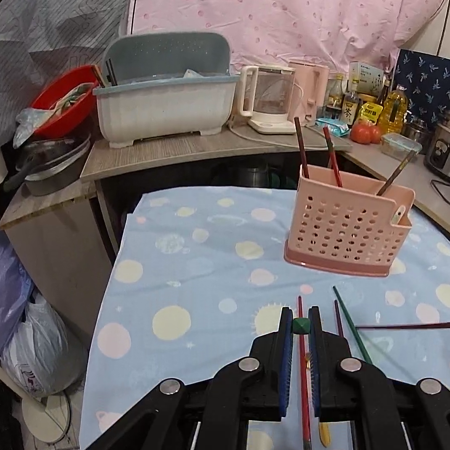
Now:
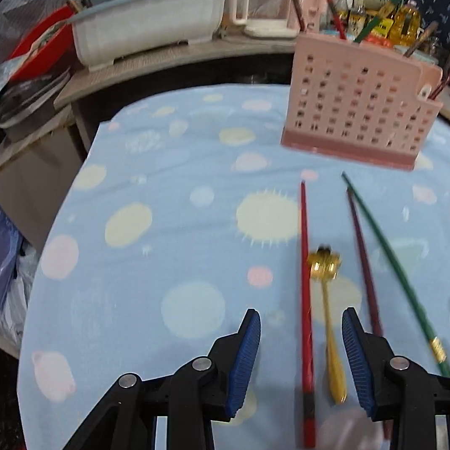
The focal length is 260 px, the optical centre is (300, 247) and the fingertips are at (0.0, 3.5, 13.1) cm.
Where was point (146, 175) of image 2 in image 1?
[180, 281]
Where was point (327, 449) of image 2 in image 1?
out of view
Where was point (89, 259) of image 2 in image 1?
[141, 346]
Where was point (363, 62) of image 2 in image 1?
[350, 203]
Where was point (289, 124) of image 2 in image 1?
[291, 245]
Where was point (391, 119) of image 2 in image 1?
[370, 242]
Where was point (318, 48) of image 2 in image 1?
[316, 191]
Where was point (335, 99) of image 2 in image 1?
[328, 229]
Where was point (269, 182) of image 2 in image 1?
[277, 295]
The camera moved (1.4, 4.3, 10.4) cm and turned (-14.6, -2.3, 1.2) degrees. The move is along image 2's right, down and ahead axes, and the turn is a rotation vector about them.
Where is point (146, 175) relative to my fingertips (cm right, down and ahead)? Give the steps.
Match in image 1: (180, 281)
Lens distortion: too large to triangulate
Depth by eye ≈ 24.8 cm
Right of the camera ≈ -17.3 cm
Down from the camera ≈ -8.1 cm
Offset = (right, down, depth) − fingertips = (-17.3, -8.1, 24.8) − (0.0, 3.5, 13.1) = (-17.3, -11.6, 11.7) cm
Would the fingertips close on that exact spot? no
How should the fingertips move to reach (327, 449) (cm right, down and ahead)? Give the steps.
Match in image 1: out of view, so can't triangulate
Depth by eye ≈ 12.8 cm
Right of the camera ≈ 1.8 cm
Down from the camera ≈ 13.0 cm
Offset = (right, down, depth) − fingertips = (1.8, 13.0, 12.8) − (0.0, 3.5, 13.1) = (1.8, 9.5, -0.3) cm
Would the fingertips close on that exact spot? no
